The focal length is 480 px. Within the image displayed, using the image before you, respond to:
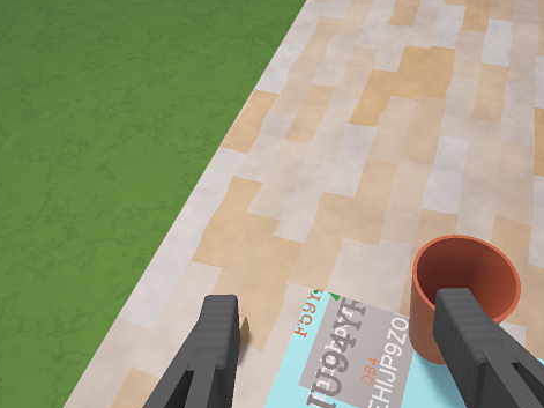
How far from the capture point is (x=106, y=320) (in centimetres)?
153.5

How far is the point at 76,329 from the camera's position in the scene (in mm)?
1523

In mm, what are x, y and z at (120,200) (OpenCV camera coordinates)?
(-577, -13, 1850)

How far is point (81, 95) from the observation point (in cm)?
228.5

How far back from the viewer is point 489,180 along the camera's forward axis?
1.855ft

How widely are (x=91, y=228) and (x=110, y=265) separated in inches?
7.60

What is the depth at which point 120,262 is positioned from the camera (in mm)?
1670

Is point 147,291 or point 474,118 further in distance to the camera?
point 474,118

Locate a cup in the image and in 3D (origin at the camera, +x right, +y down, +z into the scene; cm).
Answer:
(459, 271), at (16.3, 5.8, 41.9)

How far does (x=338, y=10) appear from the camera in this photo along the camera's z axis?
0.83 metres

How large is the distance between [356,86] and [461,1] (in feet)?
0.96

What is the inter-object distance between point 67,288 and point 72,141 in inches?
29.08

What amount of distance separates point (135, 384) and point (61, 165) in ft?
5.72

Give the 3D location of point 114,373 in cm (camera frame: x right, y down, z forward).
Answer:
(-14.6, 15.8, 45.3)

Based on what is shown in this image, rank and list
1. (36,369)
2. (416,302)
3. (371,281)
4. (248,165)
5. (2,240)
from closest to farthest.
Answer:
(416,302) → (371,281) → (248,165) → (36,369) → (2,240)

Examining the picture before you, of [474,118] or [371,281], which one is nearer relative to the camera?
[371,281]

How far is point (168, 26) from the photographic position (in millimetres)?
2622

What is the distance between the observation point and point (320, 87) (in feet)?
2.29
